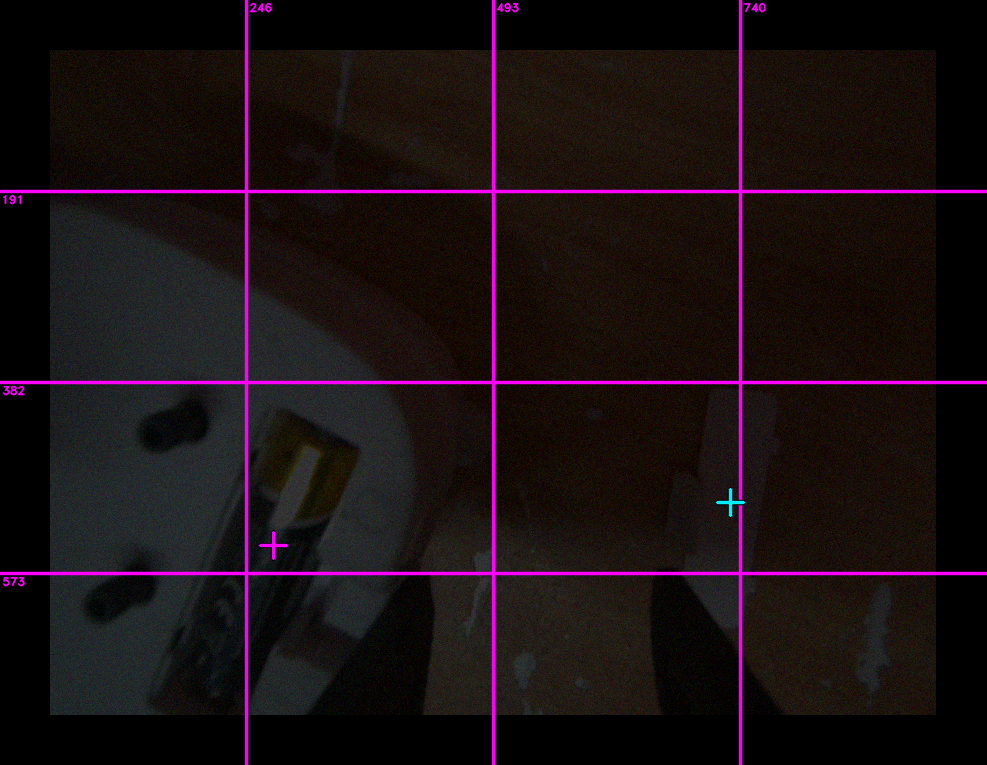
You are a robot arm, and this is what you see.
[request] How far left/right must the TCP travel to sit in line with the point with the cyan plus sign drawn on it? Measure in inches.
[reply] Looks like 1.8 inches right.
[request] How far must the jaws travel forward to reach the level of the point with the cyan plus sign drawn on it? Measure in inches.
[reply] Around 1.0 inches to go.
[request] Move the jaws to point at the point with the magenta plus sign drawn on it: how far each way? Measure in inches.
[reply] 1.9 inches left and 0.8 inches up, roughly.
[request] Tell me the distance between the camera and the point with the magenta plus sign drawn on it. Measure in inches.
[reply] Its depth is about 3.2 inches.
